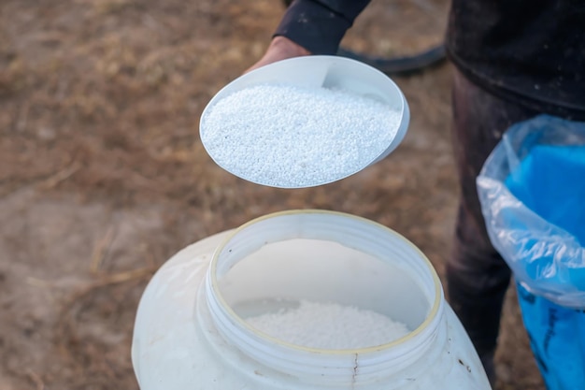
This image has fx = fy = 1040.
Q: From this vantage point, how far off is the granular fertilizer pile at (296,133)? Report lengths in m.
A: 1.178m
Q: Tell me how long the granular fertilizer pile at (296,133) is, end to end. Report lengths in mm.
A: 220mm
